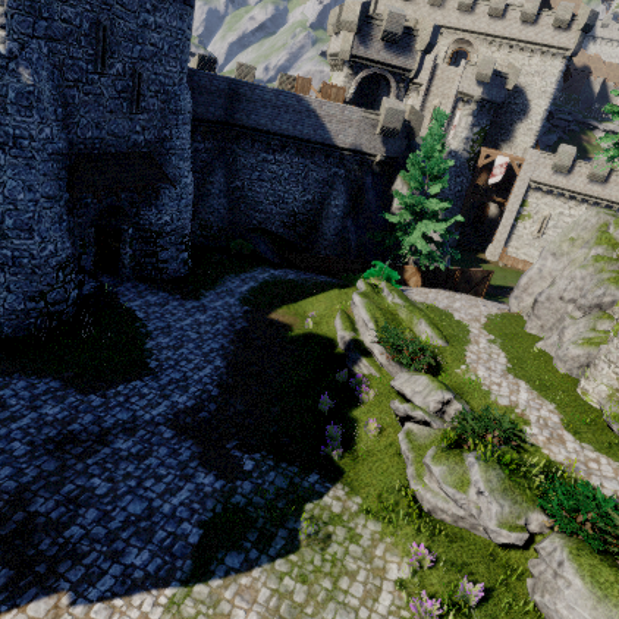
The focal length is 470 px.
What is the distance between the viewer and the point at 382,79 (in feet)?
120

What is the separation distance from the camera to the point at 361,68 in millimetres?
32809

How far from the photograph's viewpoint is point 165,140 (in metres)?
22.6

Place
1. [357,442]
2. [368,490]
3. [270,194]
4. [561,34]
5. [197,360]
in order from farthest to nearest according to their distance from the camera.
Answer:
1. [561,34]
2. [270,194]
3. [197,360]
4. [357,442]
5. [368,490]

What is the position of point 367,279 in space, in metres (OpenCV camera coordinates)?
(3.13, -1.69, 25.39)

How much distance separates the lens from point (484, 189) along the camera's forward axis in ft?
164

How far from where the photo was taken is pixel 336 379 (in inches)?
762

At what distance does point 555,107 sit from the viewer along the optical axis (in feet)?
218

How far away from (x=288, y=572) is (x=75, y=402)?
8657mm

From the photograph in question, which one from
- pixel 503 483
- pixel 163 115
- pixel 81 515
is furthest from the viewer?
pixel 163 115

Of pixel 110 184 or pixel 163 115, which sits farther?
pixel 163 115

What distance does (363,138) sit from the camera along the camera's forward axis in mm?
30563

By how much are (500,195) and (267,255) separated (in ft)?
101

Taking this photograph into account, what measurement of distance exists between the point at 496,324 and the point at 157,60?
65.5ft

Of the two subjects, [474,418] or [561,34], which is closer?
[474,418]

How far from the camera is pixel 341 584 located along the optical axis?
37.2ft

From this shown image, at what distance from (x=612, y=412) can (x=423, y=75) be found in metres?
38.7

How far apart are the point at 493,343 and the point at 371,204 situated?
15.0 meters

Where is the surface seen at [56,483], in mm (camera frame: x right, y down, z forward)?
(-6429, 4374, 12149)

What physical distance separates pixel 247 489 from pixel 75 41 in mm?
16321

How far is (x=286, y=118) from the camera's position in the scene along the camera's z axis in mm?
29227

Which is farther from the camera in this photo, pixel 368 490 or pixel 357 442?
pixel 357 442

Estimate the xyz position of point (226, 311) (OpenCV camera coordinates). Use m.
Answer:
(-4.08, 0.05, 23.08)
